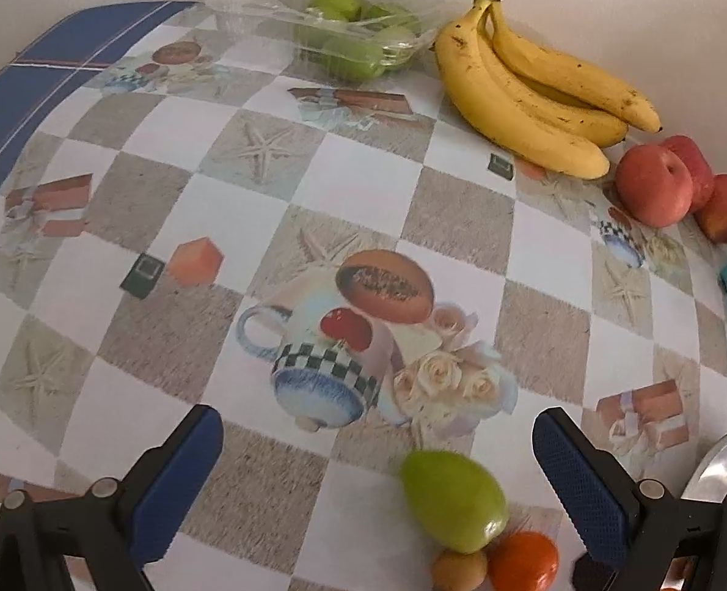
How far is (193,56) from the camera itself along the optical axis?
0.858ft

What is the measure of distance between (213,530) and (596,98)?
395 mm

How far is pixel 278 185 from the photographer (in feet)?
0.695

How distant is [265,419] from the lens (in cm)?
16.3

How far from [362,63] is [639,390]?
30.2cm

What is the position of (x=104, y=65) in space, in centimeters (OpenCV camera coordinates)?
(-25.7, -22.5, 25.0)

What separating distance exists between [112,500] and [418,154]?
0.795 feet

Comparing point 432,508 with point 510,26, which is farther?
point 510,26

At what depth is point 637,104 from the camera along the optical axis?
0.755 ft

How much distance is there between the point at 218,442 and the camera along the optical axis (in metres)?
0.102

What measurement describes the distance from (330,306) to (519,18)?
0.327 meters

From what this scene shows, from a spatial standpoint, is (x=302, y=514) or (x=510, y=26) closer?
(x=302, y=514)

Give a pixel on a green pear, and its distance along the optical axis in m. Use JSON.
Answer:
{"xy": [454, 499], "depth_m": 0.129}

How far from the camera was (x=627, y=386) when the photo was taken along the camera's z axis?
0.194m

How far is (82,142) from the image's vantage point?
203 millimetres

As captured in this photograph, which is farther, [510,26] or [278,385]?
[510,26]

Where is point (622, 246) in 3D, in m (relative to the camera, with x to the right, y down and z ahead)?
(0.198, -0.038, 0.238)

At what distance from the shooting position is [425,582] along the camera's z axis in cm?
13.9
